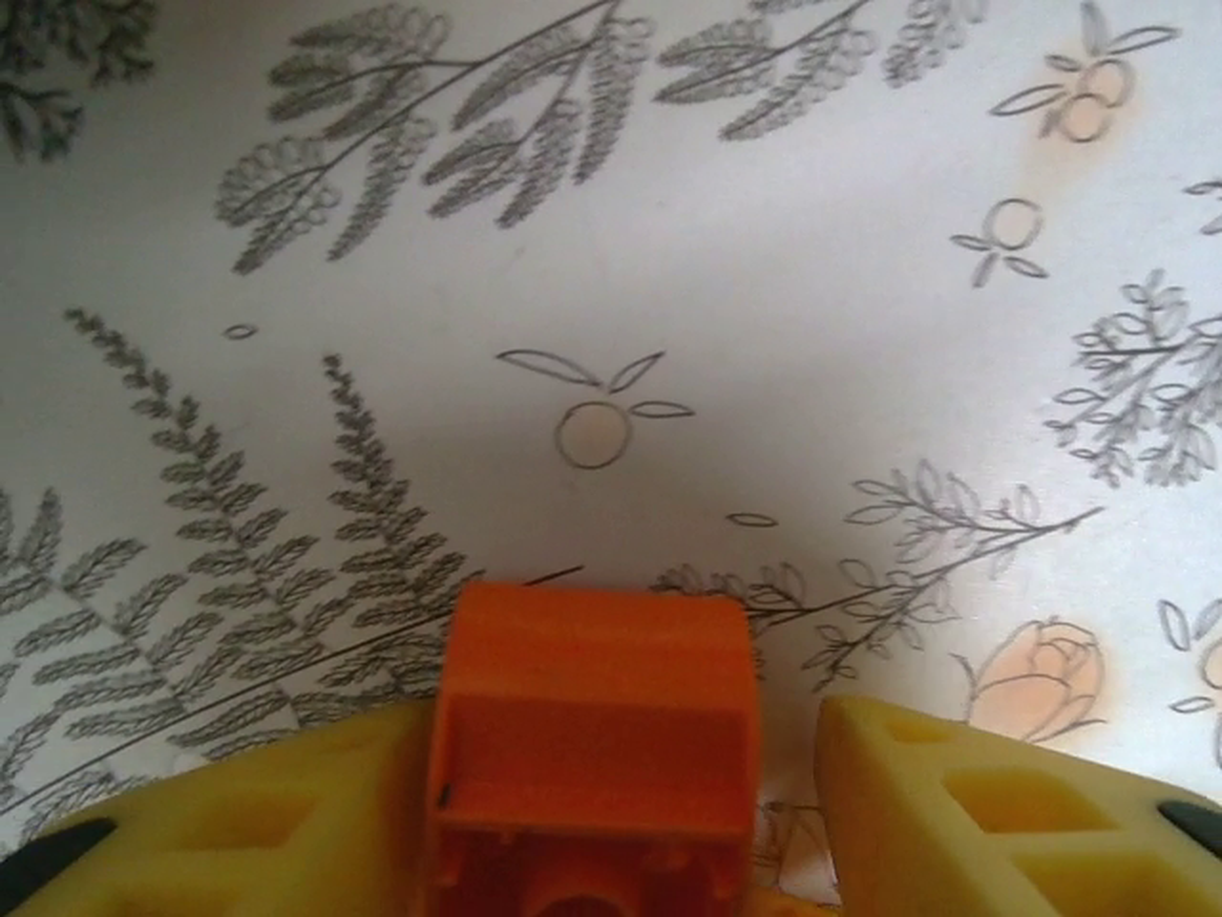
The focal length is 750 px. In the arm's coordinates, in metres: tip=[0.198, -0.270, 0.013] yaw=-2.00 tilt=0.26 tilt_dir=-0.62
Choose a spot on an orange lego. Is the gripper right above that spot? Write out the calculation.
Orange lego: pixel (596, 755)
Spot straight below the gripper: (631, 732)
Offset right in the image ≈ -0.004 m
Offset up in the image ≈ 0.008 m, ignoring height (the point only appears below the landing spot because of the viewpoint)
Image right, in the arm's axes = (cos(yaw), sin(yaw)) = (cos(-2.00), sin(-2.00)) = (-0.416, -0.909)
Image up, in the arm's axes = (-sin(yaw), cos(yaw)) = (0.909, -0.416)
Move = offset right × image right + offset up × image up = -0.004 × (-0.416, -0.909) + 0.008 × (0.909, -0.416) = (0.009, 0.000) m
Goal = tip + move = (0.198, -0.270) + (0.009, 0.000) = (0.207, -0.270) m
Distance to move = √(0.009² + 0.000²) = 0.009 m
Lined up (within 0.02 m)? 0.009 < 0.02, so yes
